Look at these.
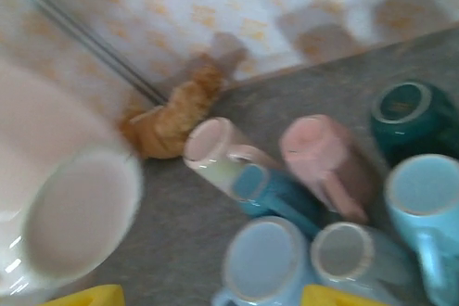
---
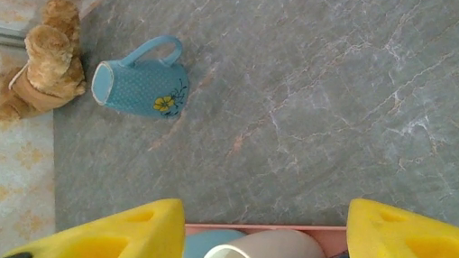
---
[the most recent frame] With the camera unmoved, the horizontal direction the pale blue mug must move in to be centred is right.
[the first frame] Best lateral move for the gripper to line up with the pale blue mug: right.
